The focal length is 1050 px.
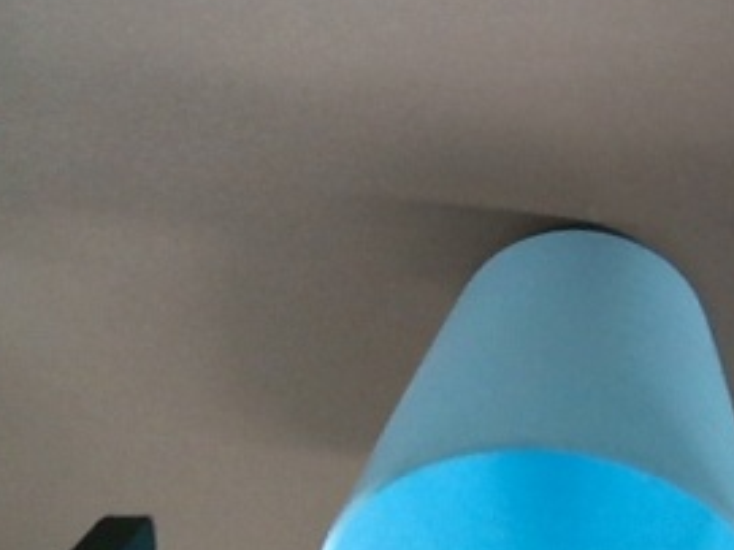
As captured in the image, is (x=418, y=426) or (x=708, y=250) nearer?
(x=418, y=426)

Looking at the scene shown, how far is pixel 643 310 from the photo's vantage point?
0.196 metres

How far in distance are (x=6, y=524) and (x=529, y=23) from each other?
212 mm

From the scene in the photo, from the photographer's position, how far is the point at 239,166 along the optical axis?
0.780ft

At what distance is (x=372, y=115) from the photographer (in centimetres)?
22.3

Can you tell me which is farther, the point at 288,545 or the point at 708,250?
the point at 288,545

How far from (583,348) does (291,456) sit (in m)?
0.121

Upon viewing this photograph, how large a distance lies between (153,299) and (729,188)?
0.454 ft

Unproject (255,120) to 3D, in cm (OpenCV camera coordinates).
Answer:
(-2.3, -3.3, 23.1)

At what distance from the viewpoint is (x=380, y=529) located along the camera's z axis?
0.199 meters

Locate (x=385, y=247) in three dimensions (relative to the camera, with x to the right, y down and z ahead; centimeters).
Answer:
(0.5, -0.6, 24.0)

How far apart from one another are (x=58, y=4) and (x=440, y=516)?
0.133m

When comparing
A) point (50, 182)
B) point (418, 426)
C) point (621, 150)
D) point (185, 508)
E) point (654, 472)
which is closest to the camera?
point (654, 472)

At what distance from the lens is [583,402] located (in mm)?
164

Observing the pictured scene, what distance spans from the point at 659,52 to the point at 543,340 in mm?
64

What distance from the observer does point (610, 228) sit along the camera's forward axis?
0.732 feet

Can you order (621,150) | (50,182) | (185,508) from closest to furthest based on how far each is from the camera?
1. (621,150)
2. (50,182)
3. (185,508)

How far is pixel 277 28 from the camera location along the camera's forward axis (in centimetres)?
21.8

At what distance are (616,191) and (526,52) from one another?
3.6cm

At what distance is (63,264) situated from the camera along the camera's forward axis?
0.265 metres

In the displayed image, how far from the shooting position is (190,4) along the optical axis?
0.220 metres

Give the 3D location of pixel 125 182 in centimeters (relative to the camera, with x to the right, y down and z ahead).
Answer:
(-5.3, -2.1, 24.7)

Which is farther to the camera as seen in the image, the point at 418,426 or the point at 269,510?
the point at 269,510
